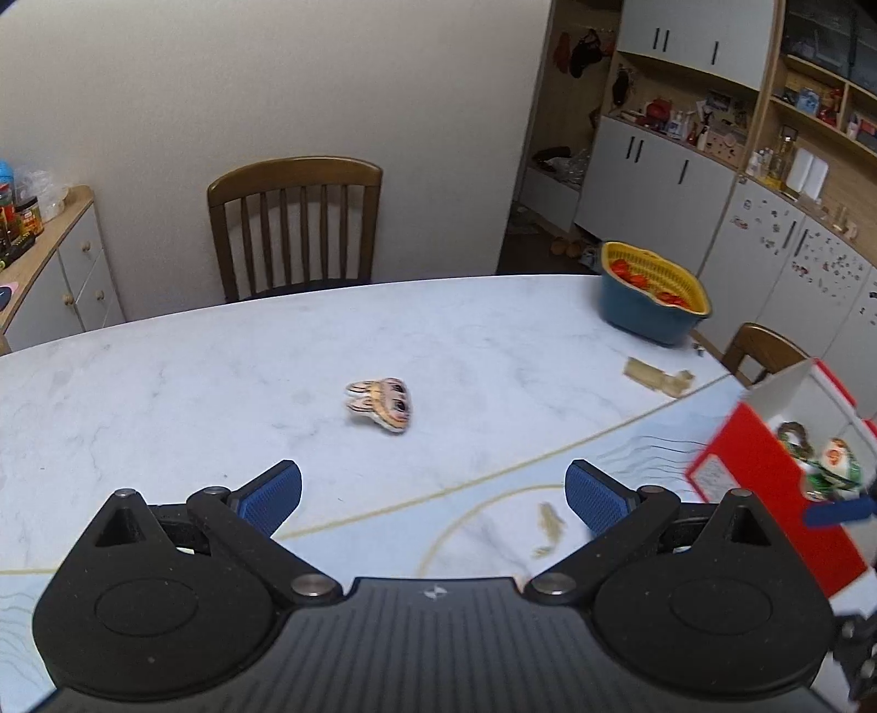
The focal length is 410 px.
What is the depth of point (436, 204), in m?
1.237
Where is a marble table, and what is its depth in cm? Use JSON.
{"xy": [165, 395], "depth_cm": 34.3}
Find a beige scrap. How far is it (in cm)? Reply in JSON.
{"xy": [655, 379], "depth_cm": 45.1}
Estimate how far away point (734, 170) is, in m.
1.469
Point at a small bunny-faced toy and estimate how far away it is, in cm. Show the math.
Pixel: (381, 406)
Endpoints: (345, 406), (411, 406)
Size in the image = 411 − 345 = 66 px
Physical size ≈ 5.7 cm
Distance = focal length × physical size / size in the image = 410 × 5.7 / 66 = 35.4 cm
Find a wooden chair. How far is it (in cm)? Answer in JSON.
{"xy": [304, 173], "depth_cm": 92.3}
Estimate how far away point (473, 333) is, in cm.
48.2
